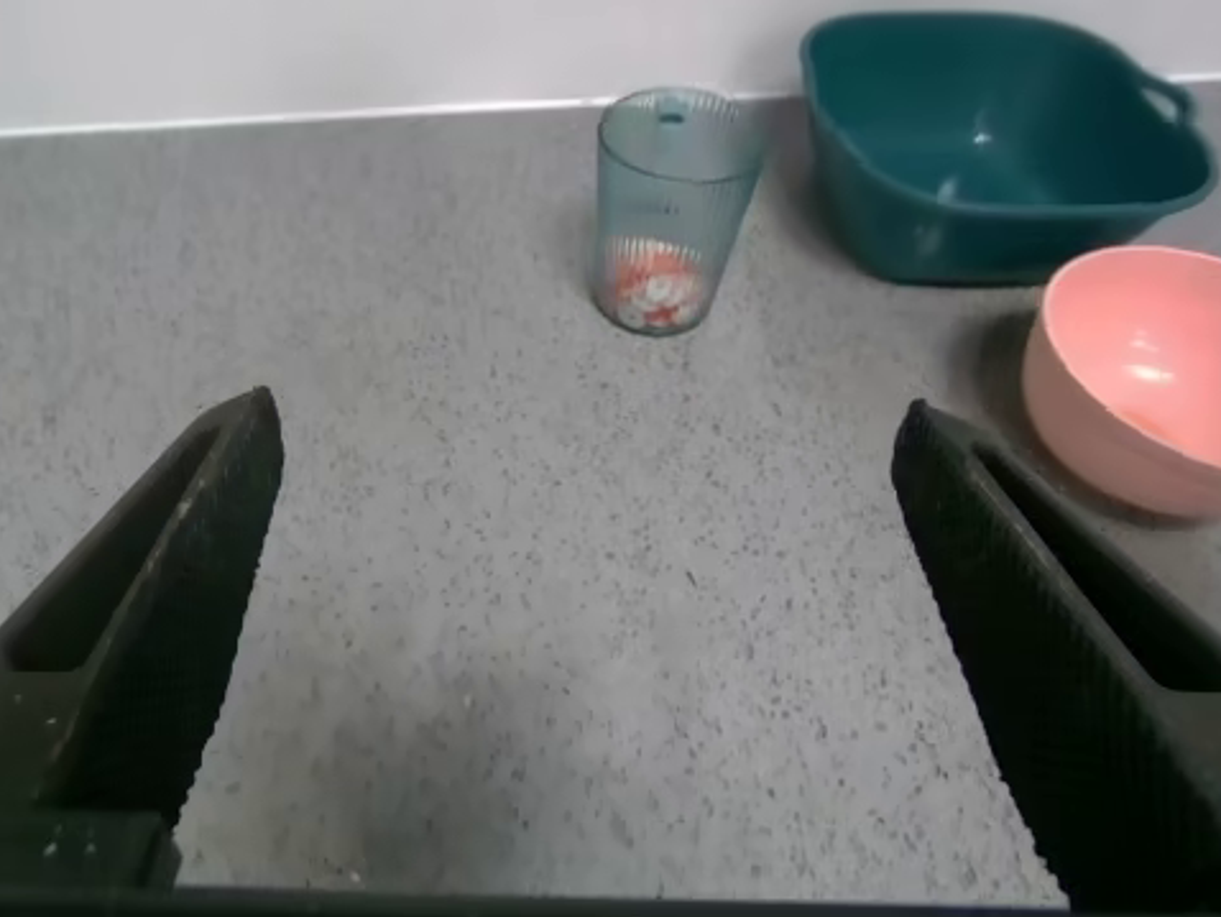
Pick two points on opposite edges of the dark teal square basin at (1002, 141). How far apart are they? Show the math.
Actual span ~ 21.1 cm
Edges: (813, 150), (1209, 150)
Span in pixels = 1209 - 813 = 396 px
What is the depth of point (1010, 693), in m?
0.092
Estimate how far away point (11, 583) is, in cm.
37.4
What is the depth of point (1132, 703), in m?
0.074
